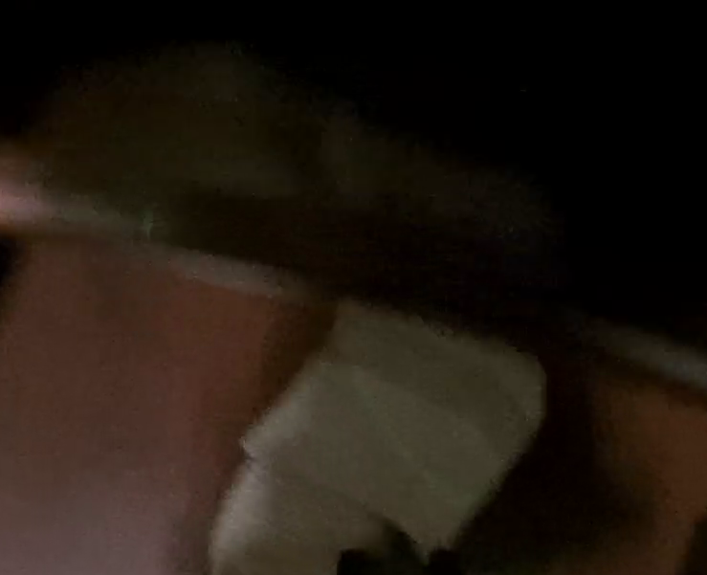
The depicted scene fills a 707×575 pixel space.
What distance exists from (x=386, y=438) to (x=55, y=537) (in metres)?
0.085

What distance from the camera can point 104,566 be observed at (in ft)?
0.386

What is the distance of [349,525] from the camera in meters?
0.126

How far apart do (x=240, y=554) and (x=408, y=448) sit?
0.047m

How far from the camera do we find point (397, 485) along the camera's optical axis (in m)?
0.130

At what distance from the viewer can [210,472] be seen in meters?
0.131

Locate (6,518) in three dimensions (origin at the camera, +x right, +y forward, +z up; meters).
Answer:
(-0.088, 0.119, -0.052)

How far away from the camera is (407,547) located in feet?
0.410

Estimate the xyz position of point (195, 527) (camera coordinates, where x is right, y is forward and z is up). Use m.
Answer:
(-0.038, 0.125, -0.054)

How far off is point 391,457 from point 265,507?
0.032 m

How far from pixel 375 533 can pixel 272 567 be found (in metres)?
0.025

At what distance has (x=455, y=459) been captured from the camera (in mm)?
133

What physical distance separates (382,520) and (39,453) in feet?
0.286

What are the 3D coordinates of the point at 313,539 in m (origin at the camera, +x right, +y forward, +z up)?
(-0.010, 0.124, -0.056)

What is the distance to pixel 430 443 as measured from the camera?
13.3cm

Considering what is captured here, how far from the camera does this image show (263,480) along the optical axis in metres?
0.129

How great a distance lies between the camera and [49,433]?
0.130 meters
